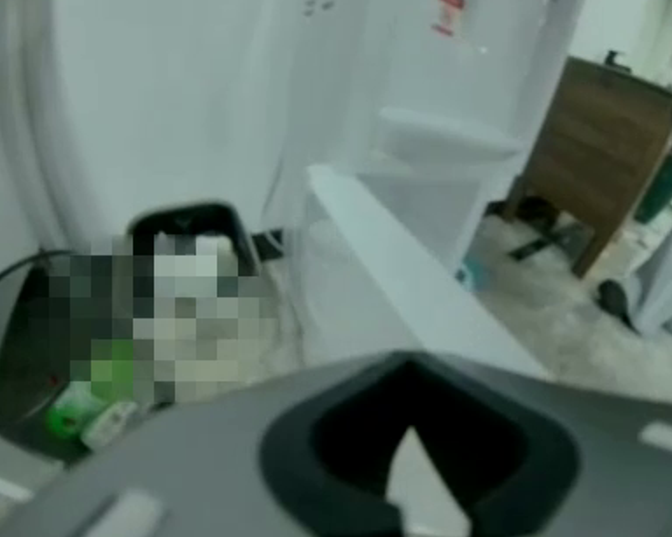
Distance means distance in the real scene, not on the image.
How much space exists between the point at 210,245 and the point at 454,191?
0.433 m

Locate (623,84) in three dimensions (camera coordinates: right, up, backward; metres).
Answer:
(0.898, 0.575, -0.388)

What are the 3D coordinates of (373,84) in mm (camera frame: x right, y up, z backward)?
(23, 146, -178)

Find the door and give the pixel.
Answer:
[389,271]

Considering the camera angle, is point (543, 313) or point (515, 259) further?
point (515, 259)

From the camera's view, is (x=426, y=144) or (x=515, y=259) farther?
(x=515, y=259)

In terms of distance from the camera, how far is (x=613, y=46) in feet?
1.750

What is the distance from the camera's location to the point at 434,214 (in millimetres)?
375

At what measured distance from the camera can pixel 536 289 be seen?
0.719 m

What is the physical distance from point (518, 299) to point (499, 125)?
1.994 feet

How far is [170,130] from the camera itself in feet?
1.360

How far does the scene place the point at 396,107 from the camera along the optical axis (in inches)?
8.63

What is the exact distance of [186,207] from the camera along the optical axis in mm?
490

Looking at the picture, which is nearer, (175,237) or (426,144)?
(426,144)

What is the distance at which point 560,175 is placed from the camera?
726 millimetres

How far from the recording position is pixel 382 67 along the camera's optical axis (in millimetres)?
170

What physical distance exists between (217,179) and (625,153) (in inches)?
46.43

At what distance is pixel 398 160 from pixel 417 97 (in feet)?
0.239
